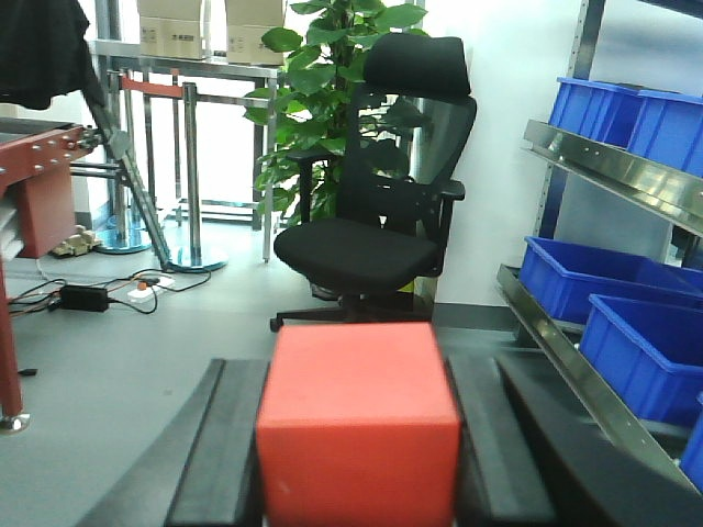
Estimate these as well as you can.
1. Guess how far the steel table at 236,70 is from the lens. In m, please.
~2.53 metres.
2. The surface at 48,36 is less than 3 metres from camera, true? (yes/no)
Yes.
3. How far does the camera sit from the steel shelf at 615,165 (m)?
~1.40 metres.
4. depth of the magnetic block at 357,412
In m, please.
~0.08 metres.
5. depth check: the surface at 207,419 vs the surface at 537,246, which is farther
The surface at 537,246.
6. What depth does the camera see the surface at 659,237 at (m)?
~2.06 metres.
